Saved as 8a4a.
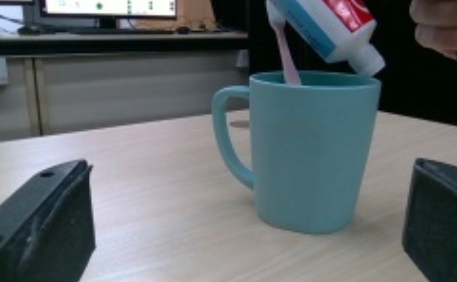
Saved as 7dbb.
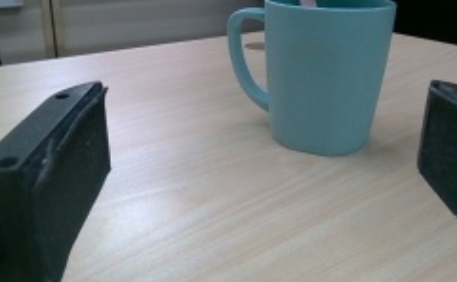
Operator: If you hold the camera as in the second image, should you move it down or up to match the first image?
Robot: up
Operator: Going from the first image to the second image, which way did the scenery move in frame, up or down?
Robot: up
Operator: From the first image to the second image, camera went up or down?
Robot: down
